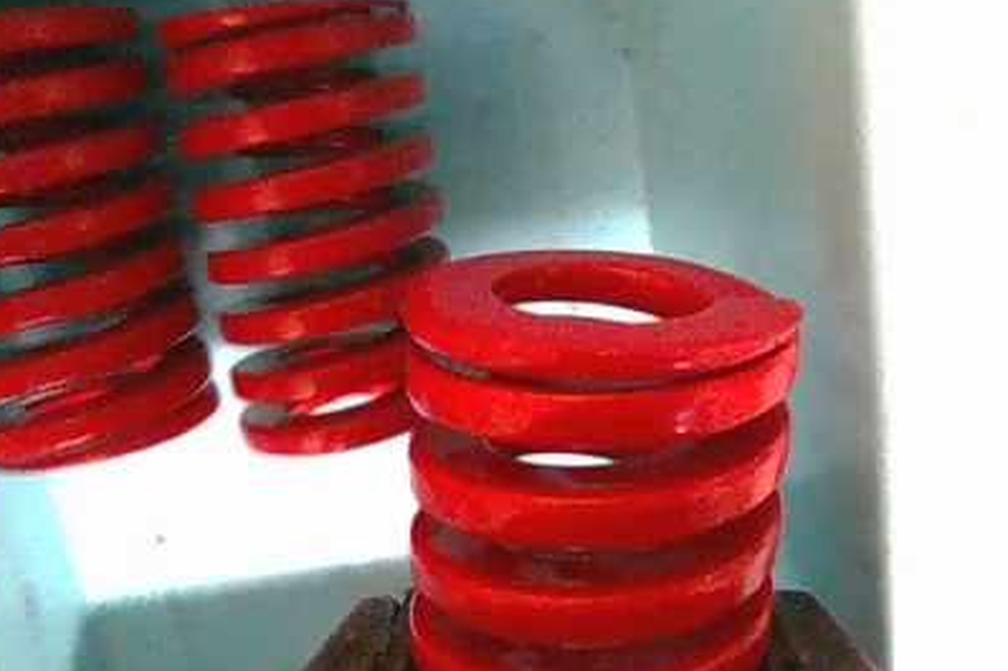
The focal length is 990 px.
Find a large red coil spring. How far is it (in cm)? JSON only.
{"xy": [591, 596], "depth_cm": 7.4}
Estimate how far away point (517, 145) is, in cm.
14.0
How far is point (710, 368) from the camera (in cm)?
7.4
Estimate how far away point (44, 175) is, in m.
0.109
